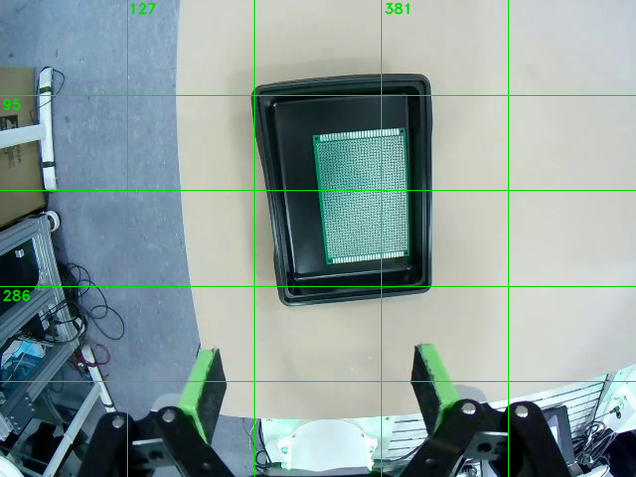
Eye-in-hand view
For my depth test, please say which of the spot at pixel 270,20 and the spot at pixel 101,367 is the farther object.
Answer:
The spot at pixel 101,367
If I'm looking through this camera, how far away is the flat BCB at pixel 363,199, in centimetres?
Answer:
31.4 cm
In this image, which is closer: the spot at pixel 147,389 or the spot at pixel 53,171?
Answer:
The spot at pixel 53,171
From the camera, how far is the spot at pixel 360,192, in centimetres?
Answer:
31.2 cm
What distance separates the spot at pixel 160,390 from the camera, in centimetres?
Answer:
150.2 cm
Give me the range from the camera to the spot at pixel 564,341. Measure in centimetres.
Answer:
38.8 cm
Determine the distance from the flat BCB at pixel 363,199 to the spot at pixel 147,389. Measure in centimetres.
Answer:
164.2 cm
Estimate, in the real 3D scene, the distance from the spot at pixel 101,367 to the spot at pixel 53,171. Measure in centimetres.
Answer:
95.5 cm
